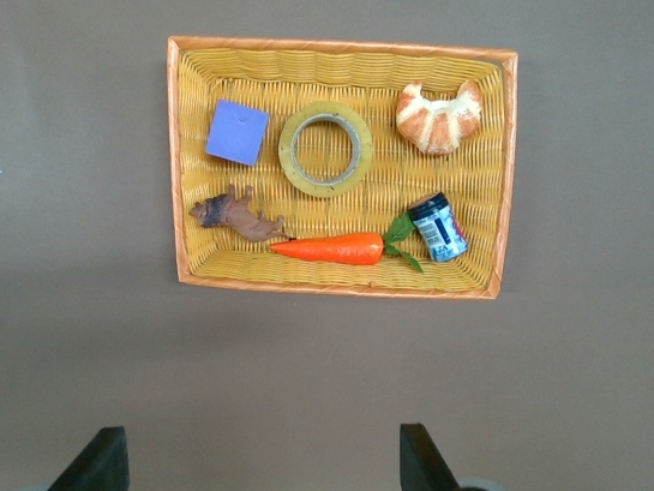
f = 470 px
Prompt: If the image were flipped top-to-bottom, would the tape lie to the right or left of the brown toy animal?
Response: right

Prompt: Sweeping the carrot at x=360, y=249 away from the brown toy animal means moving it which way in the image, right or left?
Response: right

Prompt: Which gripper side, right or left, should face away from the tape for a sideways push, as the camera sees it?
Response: left

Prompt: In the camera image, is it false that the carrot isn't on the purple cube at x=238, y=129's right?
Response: yes

